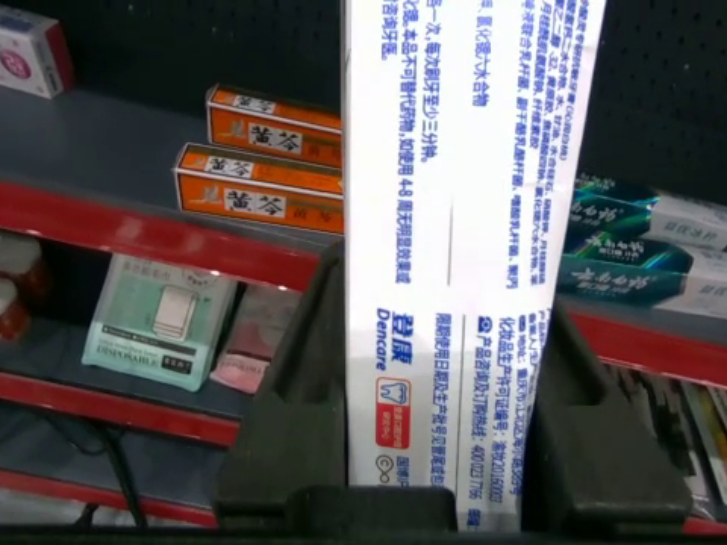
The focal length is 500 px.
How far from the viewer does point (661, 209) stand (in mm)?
469

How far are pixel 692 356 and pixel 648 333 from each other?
50mm

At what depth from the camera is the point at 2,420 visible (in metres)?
1.052

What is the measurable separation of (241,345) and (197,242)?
1.276 ft

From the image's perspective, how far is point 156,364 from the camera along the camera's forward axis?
740 millimetres

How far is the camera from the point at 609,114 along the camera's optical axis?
0.618m

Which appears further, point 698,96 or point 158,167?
point 698,96

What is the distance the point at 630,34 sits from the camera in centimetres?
55.0

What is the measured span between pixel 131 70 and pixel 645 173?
2.046ft

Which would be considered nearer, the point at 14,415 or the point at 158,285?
the point at 158,285

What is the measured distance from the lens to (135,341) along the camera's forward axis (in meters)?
0.739

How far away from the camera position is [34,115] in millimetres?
469

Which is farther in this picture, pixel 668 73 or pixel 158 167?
pixel 668 73

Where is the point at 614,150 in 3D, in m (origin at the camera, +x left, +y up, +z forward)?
(-0.321, 0.157, 0.637)

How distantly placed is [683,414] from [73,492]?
1.171m

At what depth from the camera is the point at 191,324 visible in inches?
29.26

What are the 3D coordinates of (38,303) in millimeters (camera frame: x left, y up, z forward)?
(514, -49, 792)
